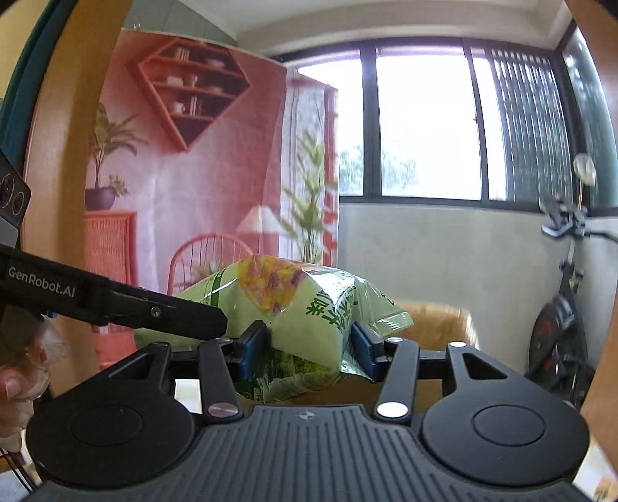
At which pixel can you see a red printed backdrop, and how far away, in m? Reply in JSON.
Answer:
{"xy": [193, 154], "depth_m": 1.001}

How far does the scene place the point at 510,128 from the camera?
4.441 feet

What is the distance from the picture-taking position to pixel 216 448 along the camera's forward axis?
0.045m

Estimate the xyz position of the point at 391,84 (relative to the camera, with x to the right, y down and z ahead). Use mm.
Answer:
(569, -1173, 1636)

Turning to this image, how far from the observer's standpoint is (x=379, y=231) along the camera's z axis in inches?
64.18

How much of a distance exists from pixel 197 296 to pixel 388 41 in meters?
2.194

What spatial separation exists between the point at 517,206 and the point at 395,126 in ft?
3.024

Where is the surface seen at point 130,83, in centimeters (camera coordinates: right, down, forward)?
(-66.7, -65.7, 78.5)

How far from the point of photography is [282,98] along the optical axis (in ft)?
4.018

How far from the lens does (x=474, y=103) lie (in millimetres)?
1423

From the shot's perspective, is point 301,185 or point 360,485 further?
point 301,185

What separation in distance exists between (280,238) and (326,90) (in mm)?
877

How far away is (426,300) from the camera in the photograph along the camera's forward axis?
5.024 ft

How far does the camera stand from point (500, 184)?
1.425m

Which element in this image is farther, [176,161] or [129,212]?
[176,161]

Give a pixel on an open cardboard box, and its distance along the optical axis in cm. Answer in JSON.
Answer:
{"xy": [436, 320], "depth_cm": 39.3}

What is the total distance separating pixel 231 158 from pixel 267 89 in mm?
400

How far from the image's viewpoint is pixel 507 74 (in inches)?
50.61

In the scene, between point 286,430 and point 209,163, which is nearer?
point 286,430
